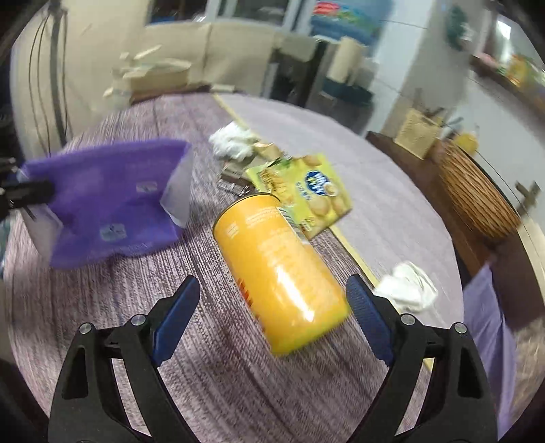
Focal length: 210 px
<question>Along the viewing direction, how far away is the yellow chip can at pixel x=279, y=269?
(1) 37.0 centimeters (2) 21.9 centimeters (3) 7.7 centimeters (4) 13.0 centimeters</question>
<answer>(4) 13.0 centimeters</answer>
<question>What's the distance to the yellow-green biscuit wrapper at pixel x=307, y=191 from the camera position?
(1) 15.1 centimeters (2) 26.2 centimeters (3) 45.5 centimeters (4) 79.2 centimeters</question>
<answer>(2) 26.2 centimeters</answer>
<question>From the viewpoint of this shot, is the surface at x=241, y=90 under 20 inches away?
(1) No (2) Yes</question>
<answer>(1) No</answer>
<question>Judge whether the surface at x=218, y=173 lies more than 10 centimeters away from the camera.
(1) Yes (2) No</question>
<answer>(1) Yes</answer>
